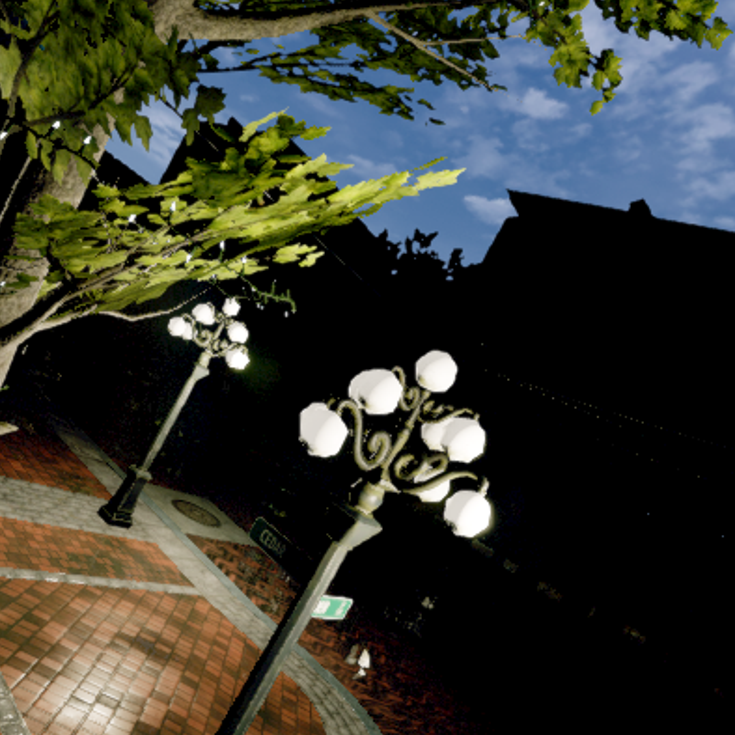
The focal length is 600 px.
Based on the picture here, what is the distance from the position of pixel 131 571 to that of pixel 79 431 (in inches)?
225

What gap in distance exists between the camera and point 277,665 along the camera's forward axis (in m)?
3.39

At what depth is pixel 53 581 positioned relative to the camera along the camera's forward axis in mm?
6023

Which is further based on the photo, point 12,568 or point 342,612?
point 12,568

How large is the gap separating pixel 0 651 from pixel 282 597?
5386 millimetres

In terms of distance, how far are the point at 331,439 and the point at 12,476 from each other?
7.17 meters

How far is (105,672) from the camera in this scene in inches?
198

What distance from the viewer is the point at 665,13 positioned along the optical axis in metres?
4.24

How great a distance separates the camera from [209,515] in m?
11.7

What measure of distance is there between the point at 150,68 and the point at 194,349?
3279 cm

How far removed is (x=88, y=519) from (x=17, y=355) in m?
10.8

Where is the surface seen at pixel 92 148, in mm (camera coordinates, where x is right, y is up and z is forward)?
(-1032, 799, 2302)

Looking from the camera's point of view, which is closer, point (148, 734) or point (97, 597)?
point (148, 734)

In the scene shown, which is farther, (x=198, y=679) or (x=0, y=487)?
(x=0, y=487)

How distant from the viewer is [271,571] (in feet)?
34.3

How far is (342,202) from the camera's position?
6.23ft

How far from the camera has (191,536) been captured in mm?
10027

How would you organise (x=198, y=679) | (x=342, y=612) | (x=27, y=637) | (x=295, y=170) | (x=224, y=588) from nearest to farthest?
(x=295, y=170), (x=342, y=612), (x=27, y=637), (x=198, y=679), (x=224, y=588)

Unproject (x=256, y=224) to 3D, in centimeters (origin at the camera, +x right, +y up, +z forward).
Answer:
(-35, 43, 191)

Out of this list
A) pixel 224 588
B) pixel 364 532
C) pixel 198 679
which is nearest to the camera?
pixel 364 532

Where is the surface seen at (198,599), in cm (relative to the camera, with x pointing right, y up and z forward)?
(-224, -308, 748)

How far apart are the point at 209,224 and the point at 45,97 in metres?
1.08

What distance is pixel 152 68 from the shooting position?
6.75 ft
